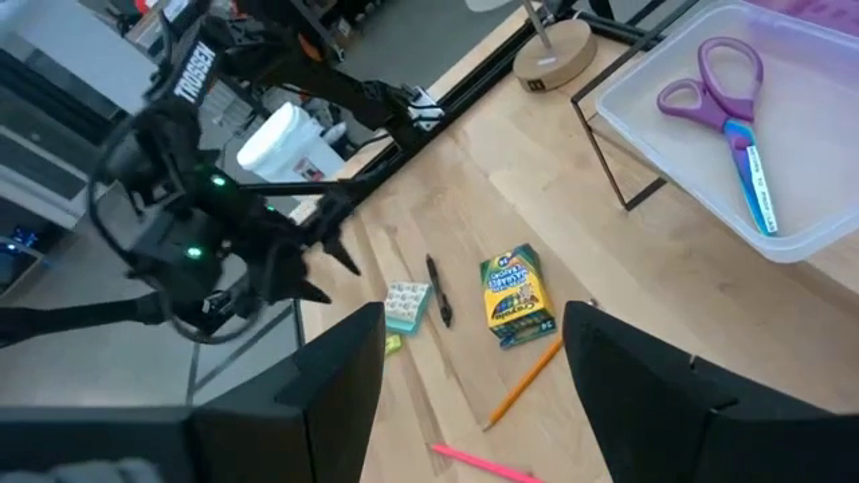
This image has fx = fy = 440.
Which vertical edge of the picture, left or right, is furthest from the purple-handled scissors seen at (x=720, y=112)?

left

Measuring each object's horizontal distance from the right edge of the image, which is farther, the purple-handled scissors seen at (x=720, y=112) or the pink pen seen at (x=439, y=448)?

the pink pen

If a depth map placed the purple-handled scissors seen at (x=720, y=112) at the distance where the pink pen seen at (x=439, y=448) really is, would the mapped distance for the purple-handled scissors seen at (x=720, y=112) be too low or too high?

too high

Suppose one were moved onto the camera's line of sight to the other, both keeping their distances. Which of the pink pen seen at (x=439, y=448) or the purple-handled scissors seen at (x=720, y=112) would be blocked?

the pink pen

